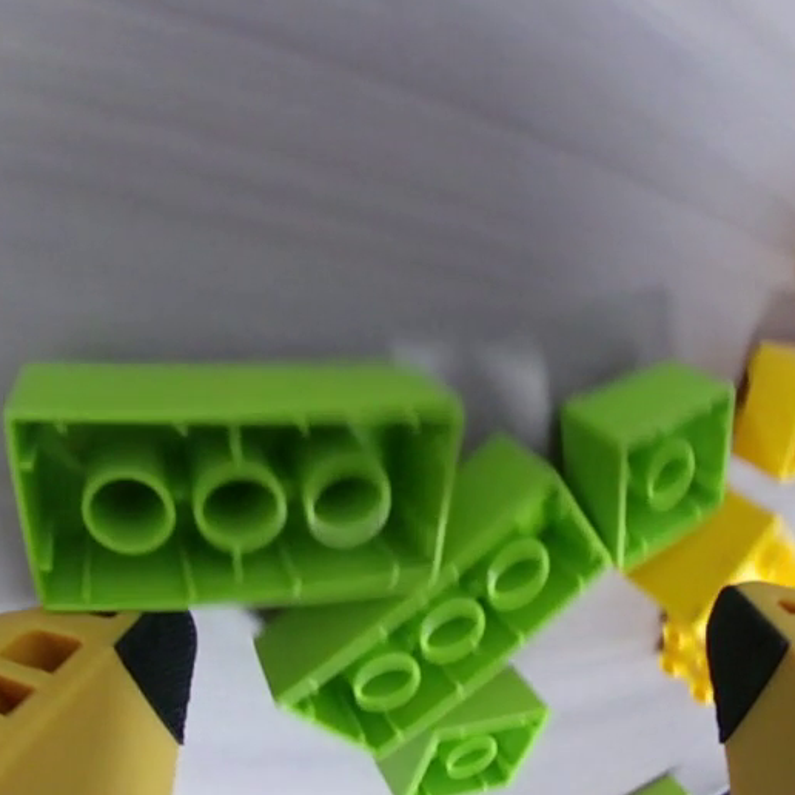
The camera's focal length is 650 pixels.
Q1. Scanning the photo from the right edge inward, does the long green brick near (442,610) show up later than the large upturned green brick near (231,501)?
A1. no

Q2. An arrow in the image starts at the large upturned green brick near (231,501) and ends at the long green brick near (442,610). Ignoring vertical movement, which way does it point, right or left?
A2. right

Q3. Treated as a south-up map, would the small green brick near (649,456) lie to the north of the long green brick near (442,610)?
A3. no

